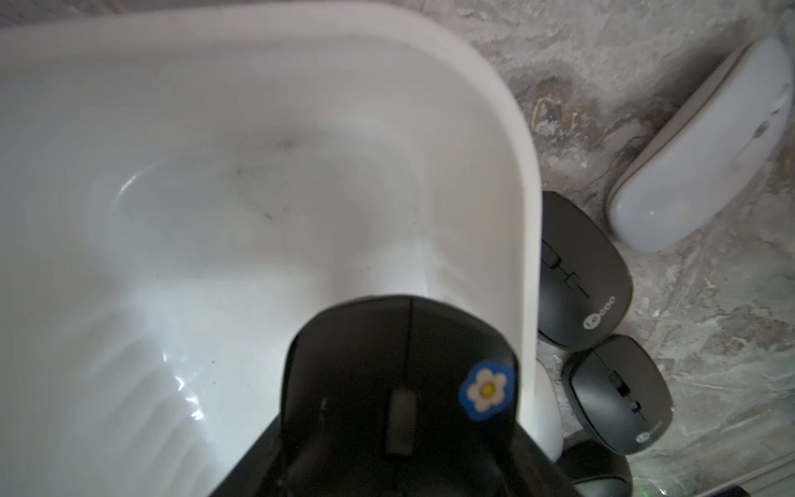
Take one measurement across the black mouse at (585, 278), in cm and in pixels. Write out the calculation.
Real size ≈ 6.6 cm
Opposite edges: (583, 349), (588, 217)
Apparent size = √((588 − 583)² + (349 − 217)²) = 132 px
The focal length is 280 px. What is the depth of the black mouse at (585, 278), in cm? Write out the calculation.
Depth = focal length × real size ÷ apparent size = 280 × 6.6 ÷ 132 = 14.0 cm
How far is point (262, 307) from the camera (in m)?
0.131
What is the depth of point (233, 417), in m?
0.145
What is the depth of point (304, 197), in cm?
12.0
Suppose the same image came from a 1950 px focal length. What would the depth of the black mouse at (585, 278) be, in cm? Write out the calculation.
Depth = focal length × real size ÷ apparent size = 1950 × 6.6 ÷ 132 = 97.5 cm
